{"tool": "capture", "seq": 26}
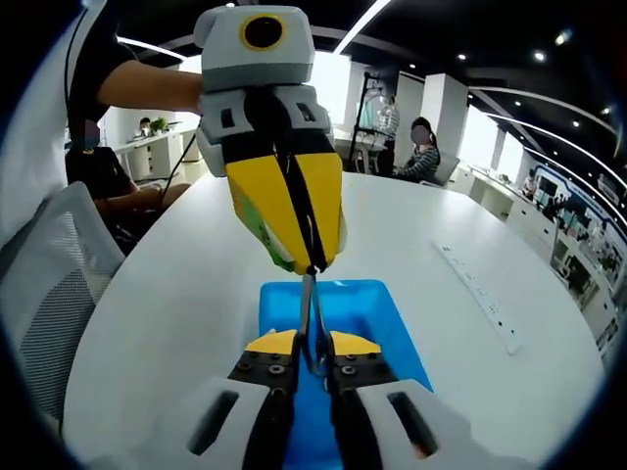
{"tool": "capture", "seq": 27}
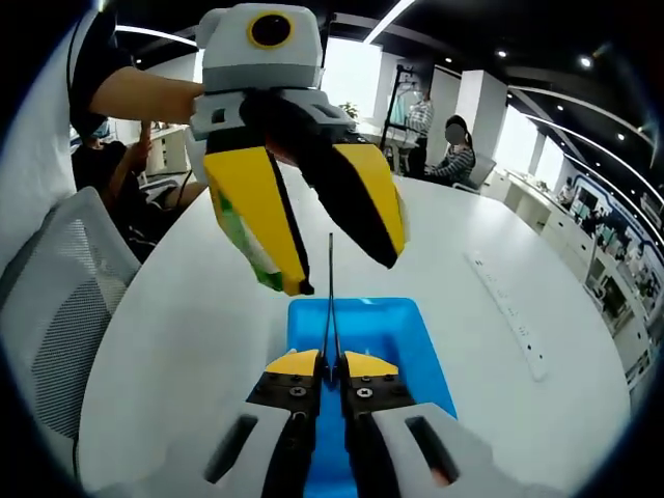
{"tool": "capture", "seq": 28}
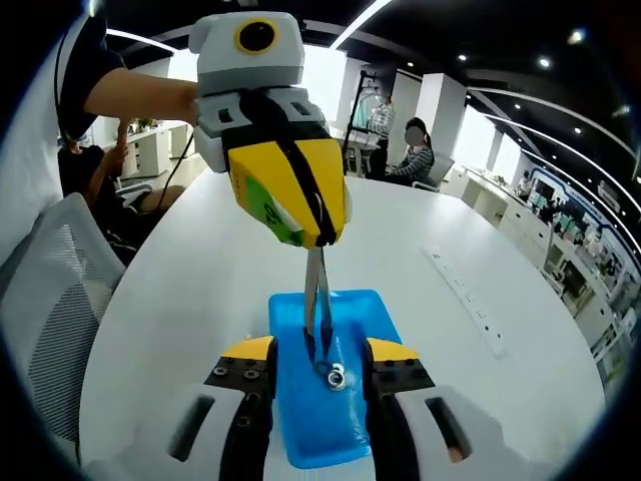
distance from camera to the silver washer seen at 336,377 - 18.5 cm.
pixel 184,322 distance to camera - 20.2 cm.
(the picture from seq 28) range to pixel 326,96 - 341.6 cm.
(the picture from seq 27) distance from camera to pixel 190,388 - 14.2 cm.
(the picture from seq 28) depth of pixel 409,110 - 355.9 cm.
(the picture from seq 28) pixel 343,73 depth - 317.4 cm.
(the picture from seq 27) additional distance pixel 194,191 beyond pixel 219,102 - 62.3 cm.
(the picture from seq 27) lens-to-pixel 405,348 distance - 19.8 cm.
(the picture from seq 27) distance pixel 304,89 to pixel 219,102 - 5.5 cm.
